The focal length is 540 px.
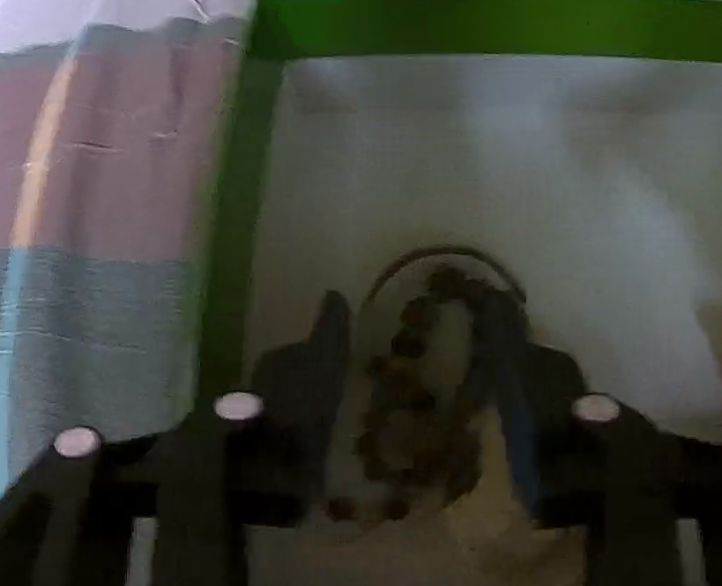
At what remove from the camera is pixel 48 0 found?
258 millimetres

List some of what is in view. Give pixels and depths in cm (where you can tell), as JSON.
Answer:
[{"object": "green-rimmed box", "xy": [590, 23], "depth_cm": 14.5}, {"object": "thin ring", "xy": [444, 261]}, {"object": "brown bead bracelet", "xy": [413, 393]}]

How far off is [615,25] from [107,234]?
21.0cm

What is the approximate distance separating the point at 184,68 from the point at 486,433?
0.20m

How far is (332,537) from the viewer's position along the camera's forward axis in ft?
0.57

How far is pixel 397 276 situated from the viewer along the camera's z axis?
0.19 m

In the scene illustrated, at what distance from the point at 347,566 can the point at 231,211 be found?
12.2cm

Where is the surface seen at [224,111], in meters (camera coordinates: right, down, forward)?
(-0.037, -0.047, 0.136)

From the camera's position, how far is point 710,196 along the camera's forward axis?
0.18 metres

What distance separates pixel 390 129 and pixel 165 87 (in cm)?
11.0

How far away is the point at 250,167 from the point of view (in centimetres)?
15.4

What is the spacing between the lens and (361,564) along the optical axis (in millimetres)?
169

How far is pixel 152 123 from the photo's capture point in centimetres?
22.2

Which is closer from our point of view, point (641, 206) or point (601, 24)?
point (601, 24)

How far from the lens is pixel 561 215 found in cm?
18.9

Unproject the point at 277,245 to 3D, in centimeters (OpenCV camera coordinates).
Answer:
(-2.8, -1.5, 17.9)

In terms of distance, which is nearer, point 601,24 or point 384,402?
point 601,24

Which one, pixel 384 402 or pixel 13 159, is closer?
pixel 384 402
